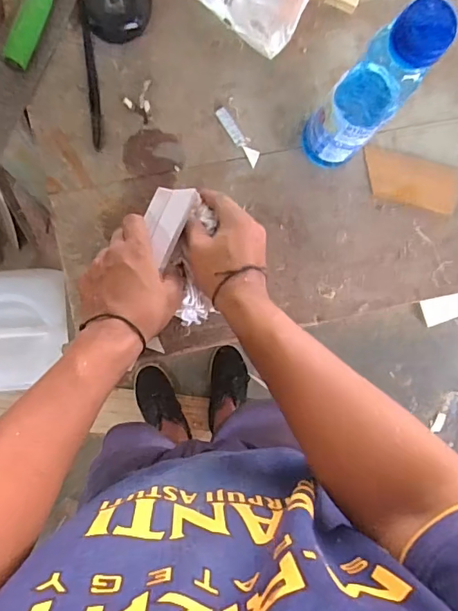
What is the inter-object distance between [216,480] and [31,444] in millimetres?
145

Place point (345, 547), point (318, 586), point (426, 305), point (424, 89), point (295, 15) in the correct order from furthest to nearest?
point (426, 305) > point (424, 89) > point (295, 15) > point (345, 547) > point (318, 586)

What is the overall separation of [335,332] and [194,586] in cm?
119.2

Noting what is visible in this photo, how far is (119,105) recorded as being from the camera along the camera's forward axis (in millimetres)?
518

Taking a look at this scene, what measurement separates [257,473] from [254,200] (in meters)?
0.293

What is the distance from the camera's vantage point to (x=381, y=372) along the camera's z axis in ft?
4.714

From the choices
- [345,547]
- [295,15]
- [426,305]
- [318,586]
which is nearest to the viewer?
[318,586]

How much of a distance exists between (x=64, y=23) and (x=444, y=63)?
1.414 feet

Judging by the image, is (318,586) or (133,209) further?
(133,209)

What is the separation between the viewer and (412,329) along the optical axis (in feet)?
4.616

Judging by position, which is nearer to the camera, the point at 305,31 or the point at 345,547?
the point at 345,547

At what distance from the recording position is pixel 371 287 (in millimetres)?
545

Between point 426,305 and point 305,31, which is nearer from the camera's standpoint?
point 305,31

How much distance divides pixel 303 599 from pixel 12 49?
0.539m

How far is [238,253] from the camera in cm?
43.7

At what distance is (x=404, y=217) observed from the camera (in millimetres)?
556

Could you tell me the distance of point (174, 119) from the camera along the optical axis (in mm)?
525

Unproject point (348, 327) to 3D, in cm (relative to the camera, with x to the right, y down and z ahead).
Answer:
(34.9, 6.4, 140.3)

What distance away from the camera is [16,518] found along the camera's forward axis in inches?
11.35

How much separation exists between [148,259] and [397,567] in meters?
0.296

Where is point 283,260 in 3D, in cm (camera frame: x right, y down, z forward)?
(6.1, -5.0, 54.0)

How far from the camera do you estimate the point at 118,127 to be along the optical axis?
51.9 centimetres

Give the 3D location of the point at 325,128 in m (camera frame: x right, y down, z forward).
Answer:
(0.094, -0.173, 0.477)
